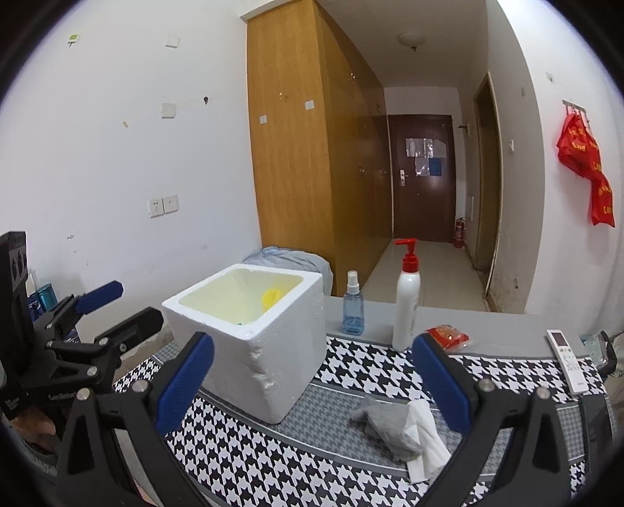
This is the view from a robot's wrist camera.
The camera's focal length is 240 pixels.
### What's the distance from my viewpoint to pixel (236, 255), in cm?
156.8 centimeters.

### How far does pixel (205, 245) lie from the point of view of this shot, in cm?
131.4 centimeters.

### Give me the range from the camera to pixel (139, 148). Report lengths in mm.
825 millimeters.

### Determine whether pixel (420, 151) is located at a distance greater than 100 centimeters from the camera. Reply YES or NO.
YES.

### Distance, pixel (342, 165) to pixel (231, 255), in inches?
38.2 inches.

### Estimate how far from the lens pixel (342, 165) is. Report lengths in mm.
1546 millimeters.

